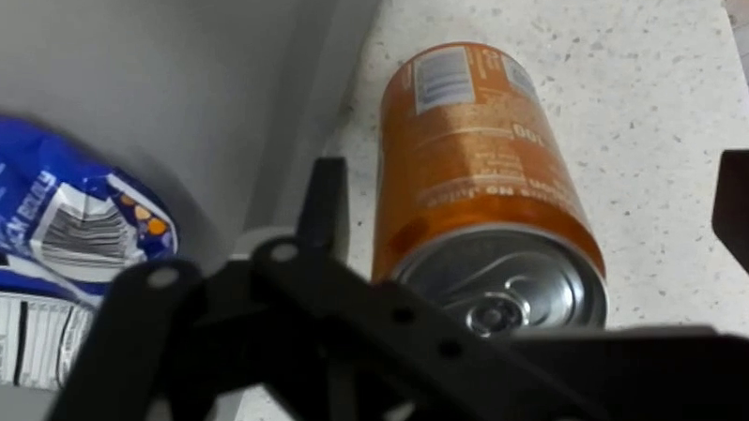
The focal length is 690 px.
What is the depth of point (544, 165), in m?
0.170
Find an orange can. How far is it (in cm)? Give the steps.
Location: (473, 139)
Endpoints: (377, 196), (572, 182)
Size in the image = √((572 - 377)² + (196 - 182)²) = 196 px
Actual size ≈ 4.9 cm
Depth = focal length · actual size / size in the image = 690 · 4.9 / 196 = 17.3 cm
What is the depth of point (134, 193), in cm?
22.6
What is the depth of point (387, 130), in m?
0.206
